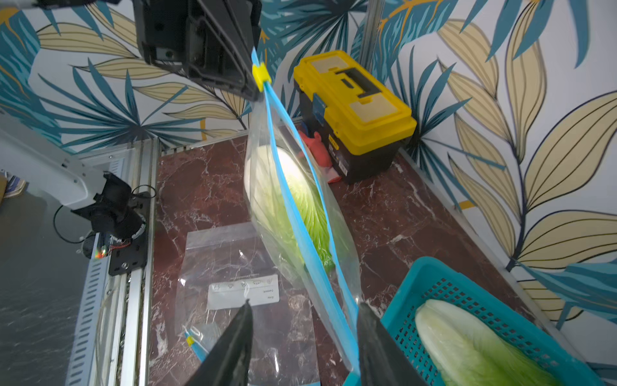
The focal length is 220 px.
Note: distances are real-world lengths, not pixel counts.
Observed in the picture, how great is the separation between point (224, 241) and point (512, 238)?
63.7 centimetres

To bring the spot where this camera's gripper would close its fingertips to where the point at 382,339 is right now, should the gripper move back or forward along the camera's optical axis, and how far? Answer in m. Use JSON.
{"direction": "back", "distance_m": 0.023}

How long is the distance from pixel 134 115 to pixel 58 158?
14.16 inches

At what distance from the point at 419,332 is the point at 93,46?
879 millimetres

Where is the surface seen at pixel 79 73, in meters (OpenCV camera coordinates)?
(-0.551, -0.268, 0.533)

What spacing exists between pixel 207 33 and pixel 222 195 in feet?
1.508

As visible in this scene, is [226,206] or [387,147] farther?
[226,206]

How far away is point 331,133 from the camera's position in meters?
0.552

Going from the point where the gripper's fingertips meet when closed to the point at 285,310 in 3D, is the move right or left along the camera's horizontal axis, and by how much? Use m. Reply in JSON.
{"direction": "left", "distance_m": 0.036}

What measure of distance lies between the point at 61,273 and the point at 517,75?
980mm

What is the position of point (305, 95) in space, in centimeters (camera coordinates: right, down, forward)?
(0.8, -26.0, 63.7)

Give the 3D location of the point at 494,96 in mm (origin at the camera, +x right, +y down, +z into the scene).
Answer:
(378, -171, 426)

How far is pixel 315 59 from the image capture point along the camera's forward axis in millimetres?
633

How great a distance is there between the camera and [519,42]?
371mm

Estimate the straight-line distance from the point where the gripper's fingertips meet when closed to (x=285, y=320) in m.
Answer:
0.377

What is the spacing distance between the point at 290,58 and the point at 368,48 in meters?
0.262

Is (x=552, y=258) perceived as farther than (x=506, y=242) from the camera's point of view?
No

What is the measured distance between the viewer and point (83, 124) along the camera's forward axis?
24.26 inches

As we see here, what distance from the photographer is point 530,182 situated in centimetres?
40.9

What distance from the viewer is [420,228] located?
1.729ft

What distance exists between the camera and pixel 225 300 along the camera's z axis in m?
0.439

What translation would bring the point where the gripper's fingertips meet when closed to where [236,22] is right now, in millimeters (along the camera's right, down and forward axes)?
(-51, -170, 70)

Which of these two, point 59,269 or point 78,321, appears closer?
point 78,321

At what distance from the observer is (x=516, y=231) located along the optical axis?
45.3 cm

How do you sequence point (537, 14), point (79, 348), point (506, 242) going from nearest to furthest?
1. point (537, 14)
2. point (79, 348)
3. point (506, 242)

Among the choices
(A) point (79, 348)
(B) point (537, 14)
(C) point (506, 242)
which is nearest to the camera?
(B) point (537, 14)

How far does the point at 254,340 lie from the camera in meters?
0.403
